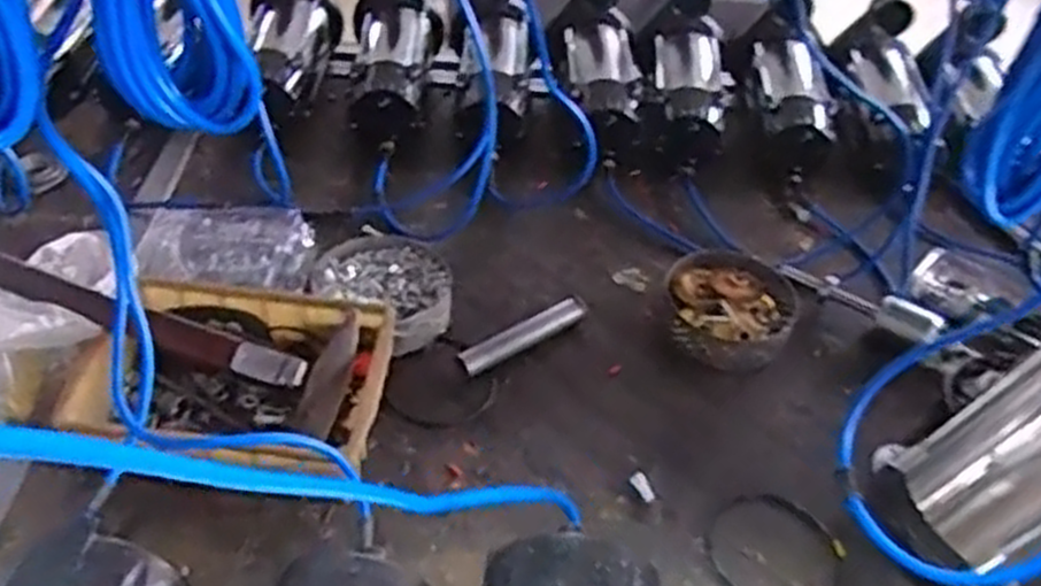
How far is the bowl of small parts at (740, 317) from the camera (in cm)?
93.8
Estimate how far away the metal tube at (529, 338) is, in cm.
90.7
